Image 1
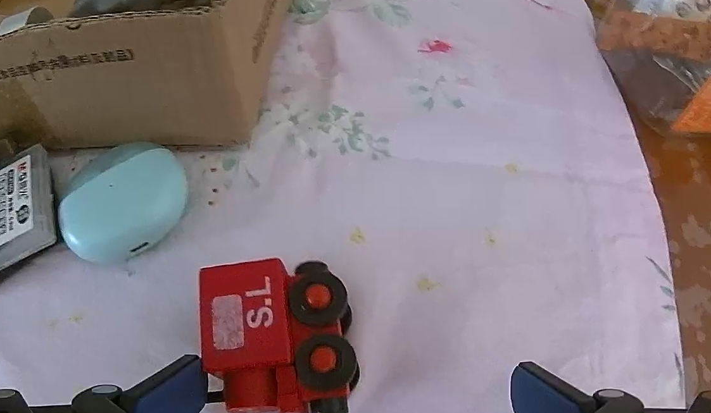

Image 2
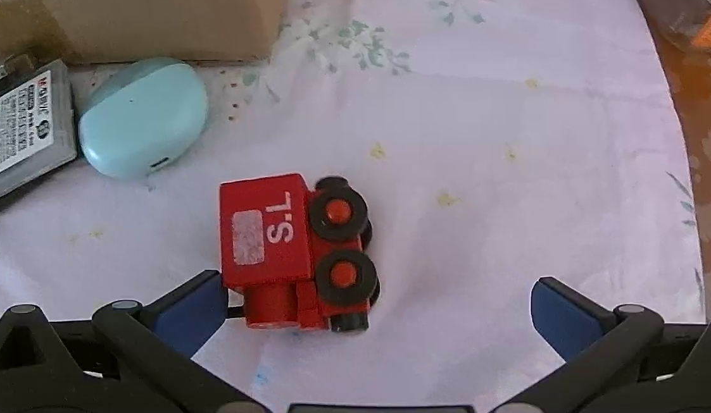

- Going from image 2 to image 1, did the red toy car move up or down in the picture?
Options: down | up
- down
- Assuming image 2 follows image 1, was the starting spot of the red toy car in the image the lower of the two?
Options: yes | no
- yes
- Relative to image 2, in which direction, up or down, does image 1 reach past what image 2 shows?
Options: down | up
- up
